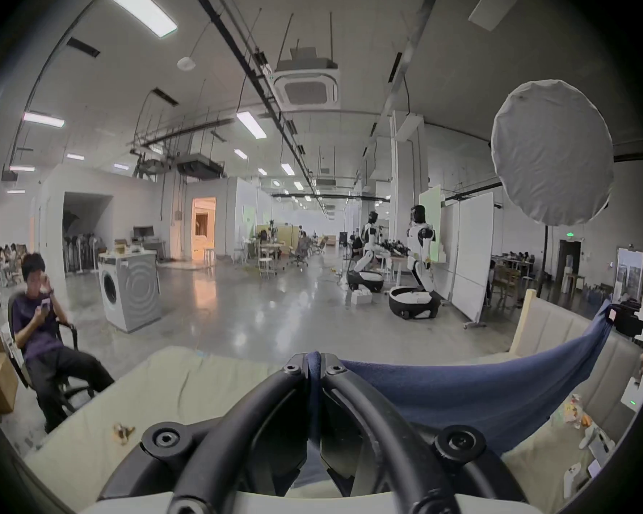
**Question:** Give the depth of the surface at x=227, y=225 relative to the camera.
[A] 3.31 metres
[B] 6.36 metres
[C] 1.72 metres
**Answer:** [B] 6.36 metres

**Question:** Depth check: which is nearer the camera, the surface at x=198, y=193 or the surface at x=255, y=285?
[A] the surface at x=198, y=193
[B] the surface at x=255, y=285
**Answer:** [B] the surface at x=255, y=285

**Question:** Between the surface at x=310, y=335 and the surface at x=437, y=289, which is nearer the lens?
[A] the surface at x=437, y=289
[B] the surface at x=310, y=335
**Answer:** [B] the surface at x=310, y=335

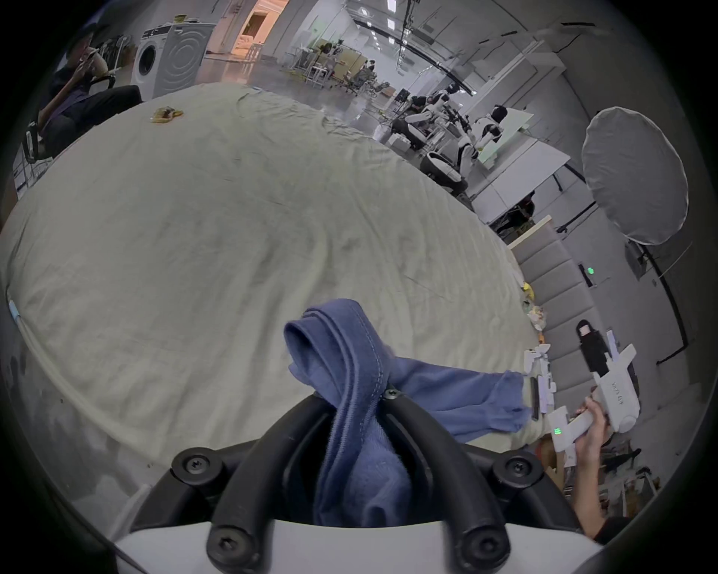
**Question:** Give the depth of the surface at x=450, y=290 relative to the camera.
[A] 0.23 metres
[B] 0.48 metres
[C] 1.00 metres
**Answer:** [B] 0.48 metres

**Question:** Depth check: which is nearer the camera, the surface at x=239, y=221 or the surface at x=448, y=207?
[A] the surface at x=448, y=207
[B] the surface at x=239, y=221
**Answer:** [B] the surface at x=239, y=221

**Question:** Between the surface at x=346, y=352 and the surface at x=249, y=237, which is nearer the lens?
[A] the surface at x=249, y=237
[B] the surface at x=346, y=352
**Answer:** [B] the surface at x=346, y=352

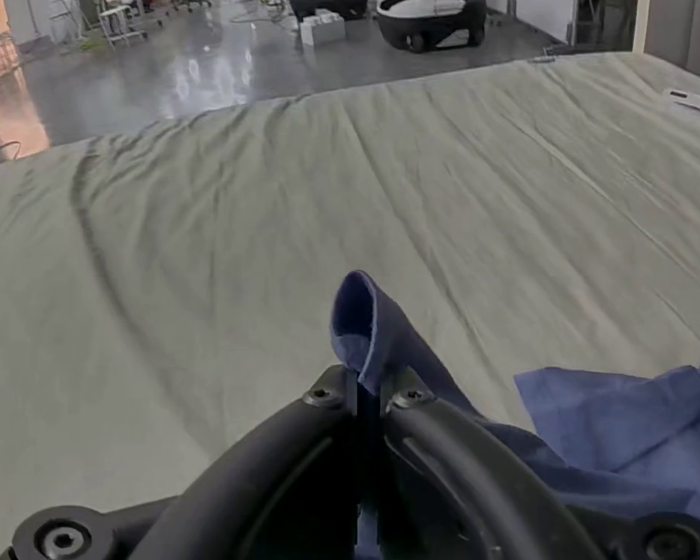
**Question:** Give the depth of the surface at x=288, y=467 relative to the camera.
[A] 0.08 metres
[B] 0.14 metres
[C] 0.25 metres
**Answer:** [A] 0.08 metres

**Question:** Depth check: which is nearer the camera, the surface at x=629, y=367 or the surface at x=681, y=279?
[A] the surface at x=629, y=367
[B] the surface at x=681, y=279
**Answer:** [A] the surface at x=629, y=367

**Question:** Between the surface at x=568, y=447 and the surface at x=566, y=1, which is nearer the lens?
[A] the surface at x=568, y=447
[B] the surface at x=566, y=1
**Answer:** [A] the surface at x=568, y=447

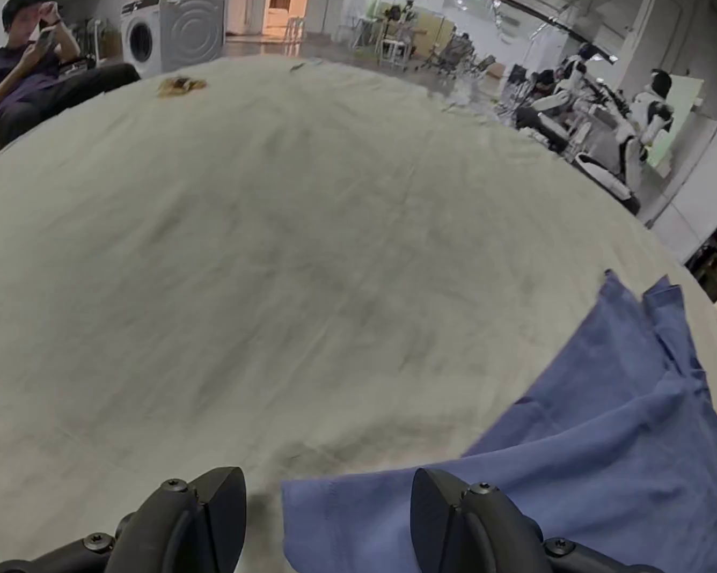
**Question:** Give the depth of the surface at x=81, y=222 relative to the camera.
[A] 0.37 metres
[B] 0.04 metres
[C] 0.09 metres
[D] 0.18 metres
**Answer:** [D] 0.18 metres

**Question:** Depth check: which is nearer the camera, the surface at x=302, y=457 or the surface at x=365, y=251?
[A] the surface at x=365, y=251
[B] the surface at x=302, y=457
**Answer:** [B] the surface at x=302, y=457

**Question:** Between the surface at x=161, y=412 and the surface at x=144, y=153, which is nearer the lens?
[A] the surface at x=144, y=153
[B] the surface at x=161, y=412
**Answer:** [B] the surface at x=161, y=412

